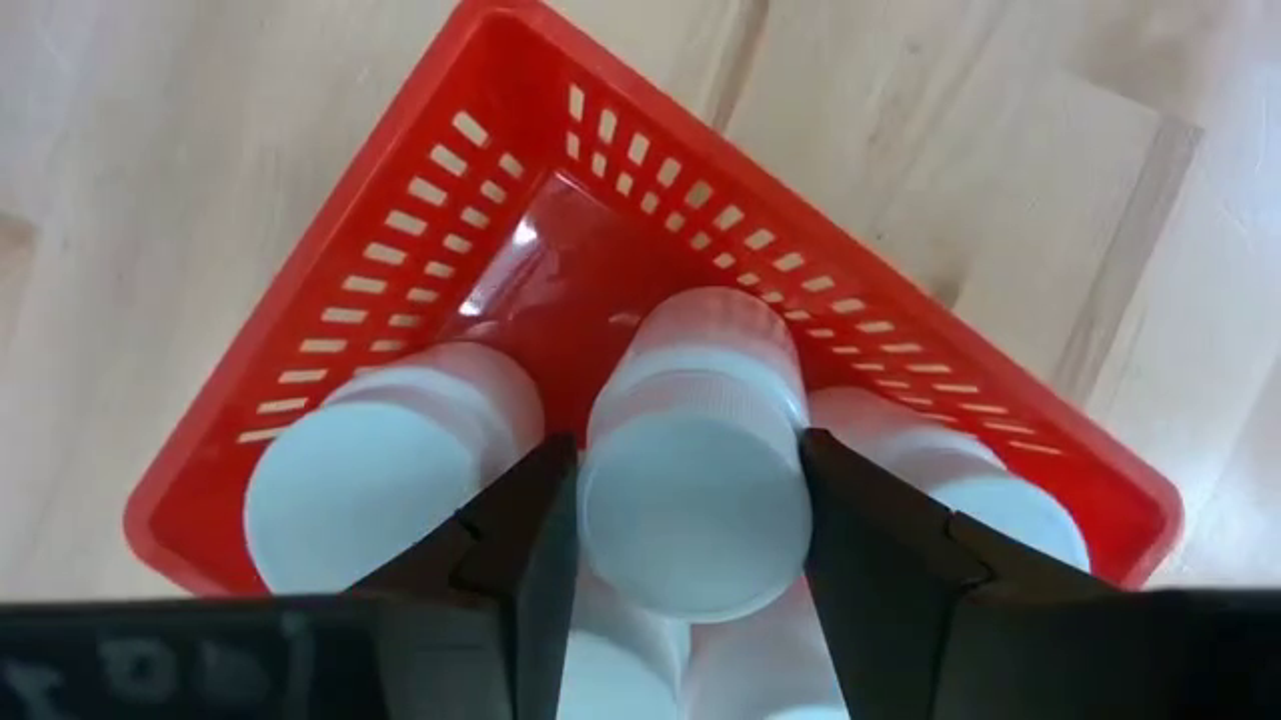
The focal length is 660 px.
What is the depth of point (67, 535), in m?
0.16
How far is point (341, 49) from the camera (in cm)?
14.7
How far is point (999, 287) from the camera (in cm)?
16.1
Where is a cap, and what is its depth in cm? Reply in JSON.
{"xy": [599, 499], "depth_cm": 9.4}
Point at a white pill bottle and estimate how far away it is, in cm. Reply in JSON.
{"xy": [689, 471], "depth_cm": 9.1}
